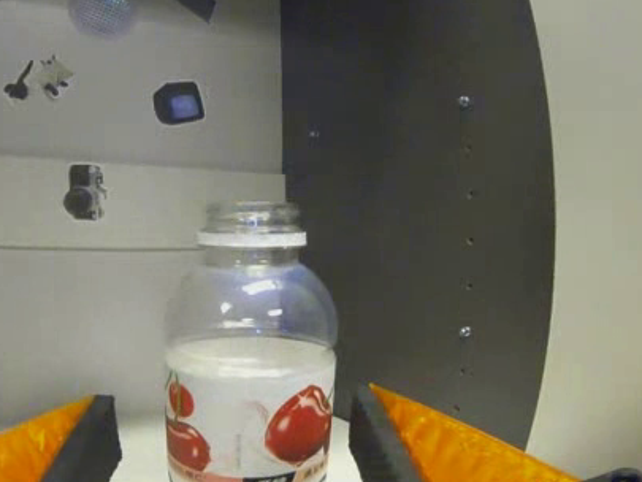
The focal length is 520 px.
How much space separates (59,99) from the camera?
0.350 metres

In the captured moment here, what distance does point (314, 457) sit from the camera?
18.1 centimetres

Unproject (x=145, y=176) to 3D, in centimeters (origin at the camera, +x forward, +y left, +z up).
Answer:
(39.5, 14.4, 5.8)

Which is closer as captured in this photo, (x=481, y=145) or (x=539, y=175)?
(x=539, y=175)

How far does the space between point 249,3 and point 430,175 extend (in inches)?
11.46

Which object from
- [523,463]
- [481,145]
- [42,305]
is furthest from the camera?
[42,305]

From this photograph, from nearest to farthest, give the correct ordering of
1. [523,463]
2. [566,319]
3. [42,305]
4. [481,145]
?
[523,463]
[566,319]
[481,145]
[42,305]

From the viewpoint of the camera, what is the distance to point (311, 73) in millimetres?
439

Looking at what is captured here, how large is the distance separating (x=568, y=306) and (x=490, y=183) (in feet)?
0.319

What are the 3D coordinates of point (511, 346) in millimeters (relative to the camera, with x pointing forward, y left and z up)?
(286, -115, -74)

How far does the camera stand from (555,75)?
0.249m

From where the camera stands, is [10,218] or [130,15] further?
[130,15]

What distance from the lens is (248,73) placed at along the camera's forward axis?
0.460 m

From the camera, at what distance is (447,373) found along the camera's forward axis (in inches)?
12.81

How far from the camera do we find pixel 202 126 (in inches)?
17.01

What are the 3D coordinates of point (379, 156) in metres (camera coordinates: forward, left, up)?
(0.375, -0.045, 0.071)

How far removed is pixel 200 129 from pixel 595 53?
13.03 inches

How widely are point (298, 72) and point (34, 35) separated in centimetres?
24.6

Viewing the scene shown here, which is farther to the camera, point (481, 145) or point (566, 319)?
point (481, 145)

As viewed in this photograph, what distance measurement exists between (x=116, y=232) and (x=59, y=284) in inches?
2.65

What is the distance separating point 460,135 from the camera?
314 mm

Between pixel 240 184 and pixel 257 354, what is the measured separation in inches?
11.94

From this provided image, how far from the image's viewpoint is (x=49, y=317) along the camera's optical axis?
0.352 metres
